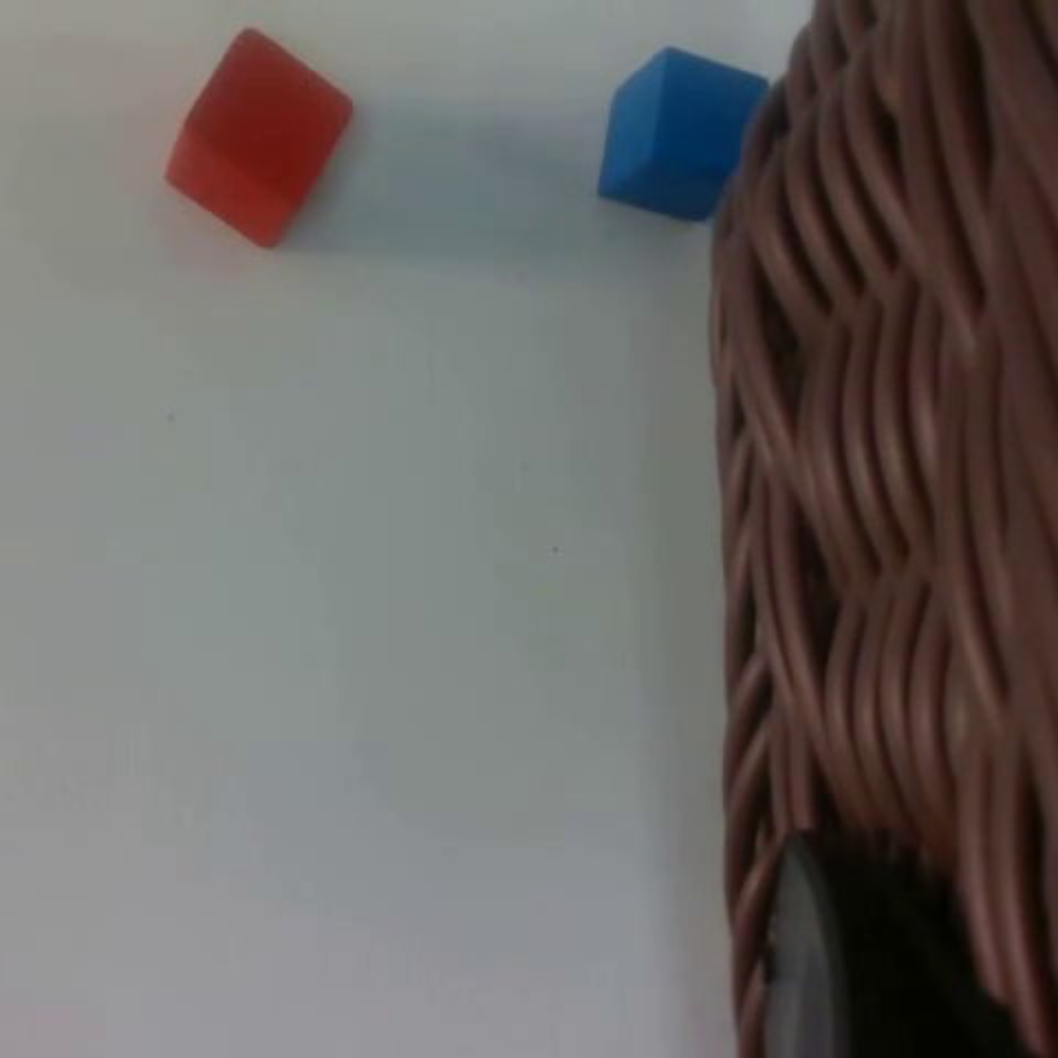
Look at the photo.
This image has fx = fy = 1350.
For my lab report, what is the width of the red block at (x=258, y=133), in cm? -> 3.0cm
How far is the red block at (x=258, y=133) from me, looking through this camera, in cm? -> 29.0cm
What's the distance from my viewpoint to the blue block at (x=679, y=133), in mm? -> 325mm
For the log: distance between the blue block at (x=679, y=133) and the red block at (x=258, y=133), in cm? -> 10.4cm
